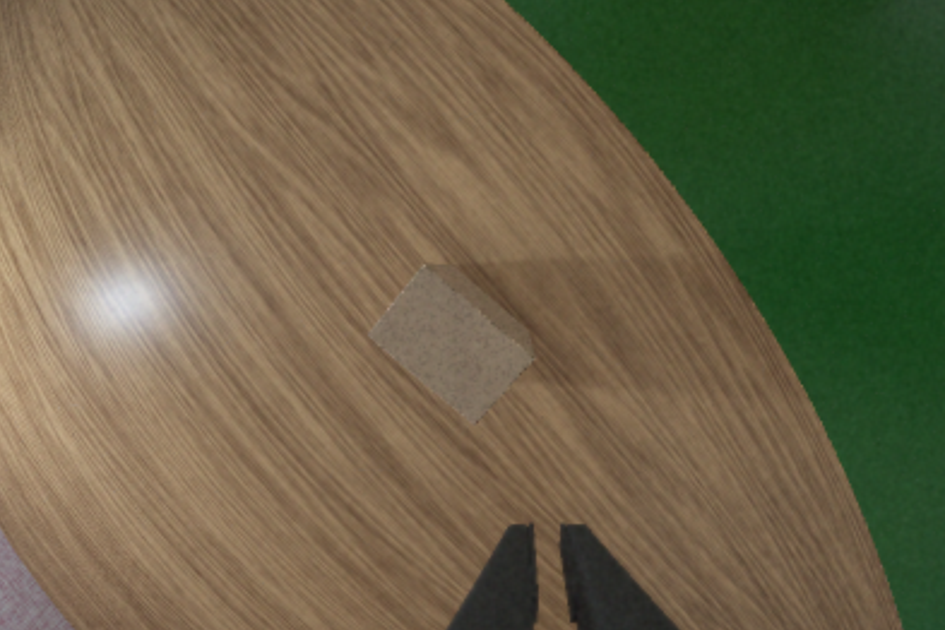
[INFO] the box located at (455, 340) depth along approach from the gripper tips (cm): 8.8
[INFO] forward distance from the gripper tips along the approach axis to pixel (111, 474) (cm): 18.3
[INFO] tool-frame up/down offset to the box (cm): up by 4.4
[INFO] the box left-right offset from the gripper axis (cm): left by 3.6
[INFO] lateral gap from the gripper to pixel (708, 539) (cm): right by 14.4
